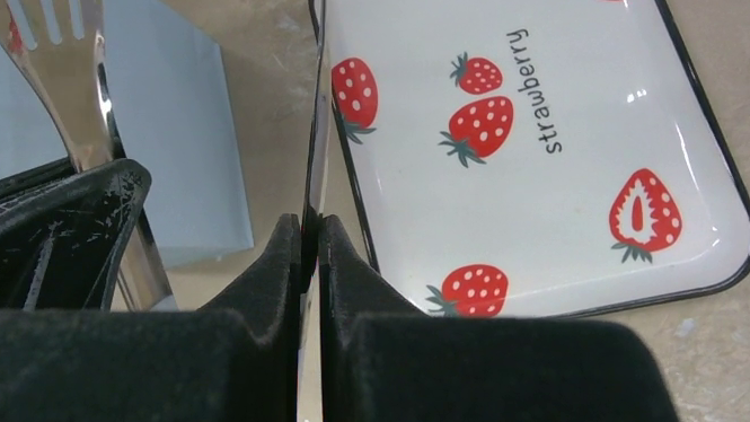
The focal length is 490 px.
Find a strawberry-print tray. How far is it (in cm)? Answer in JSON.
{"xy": [552, 198], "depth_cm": 37.7}
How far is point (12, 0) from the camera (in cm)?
11.3
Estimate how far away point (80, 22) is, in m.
0.12
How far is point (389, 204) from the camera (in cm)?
41.6
